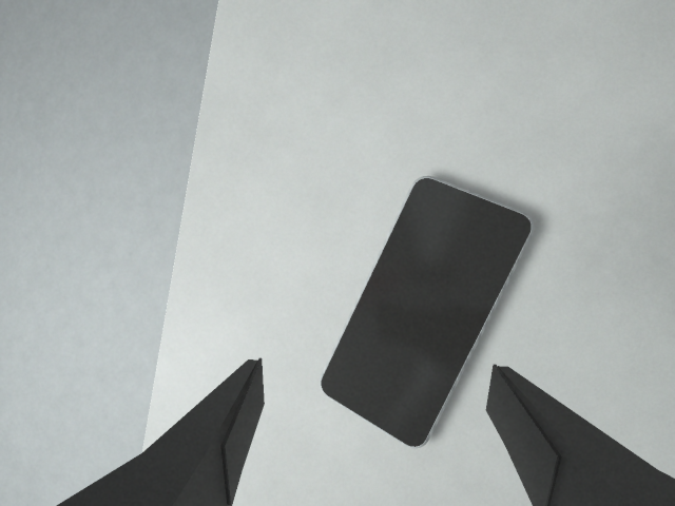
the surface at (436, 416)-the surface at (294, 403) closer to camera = surface at (436, 416)
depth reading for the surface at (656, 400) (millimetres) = 185
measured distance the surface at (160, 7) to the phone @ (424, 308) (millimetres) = 1669
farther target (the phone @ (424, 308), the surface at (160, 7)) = surface at (160, 7)
